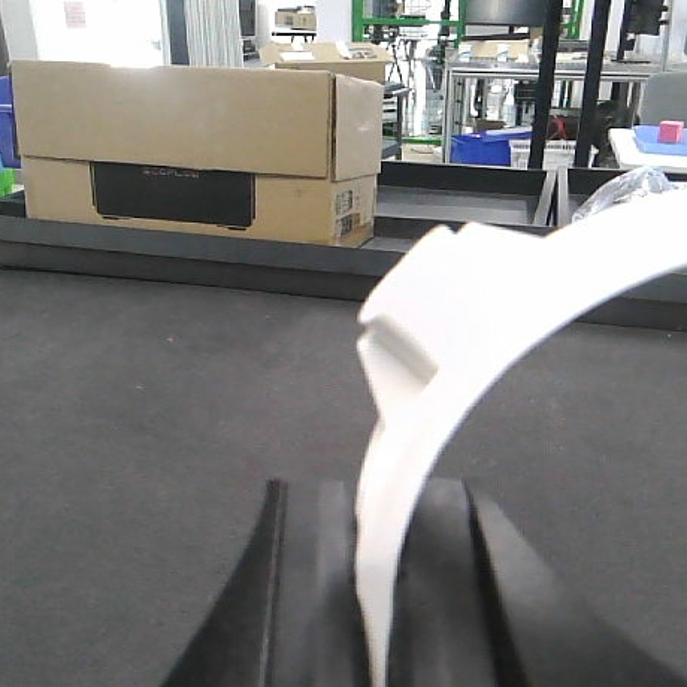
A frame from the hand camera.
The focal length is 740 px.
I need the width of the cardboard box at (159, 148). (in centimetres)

21.2 centimetres

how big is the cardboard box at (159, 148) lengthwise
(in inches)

19.7 inches

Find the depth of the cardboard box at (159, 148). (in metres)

0.994 metres

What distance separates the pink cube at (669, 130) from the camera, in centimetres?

207.3 centimetres

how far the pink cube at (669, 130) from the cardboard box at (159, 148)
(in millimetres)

1579 millimetres

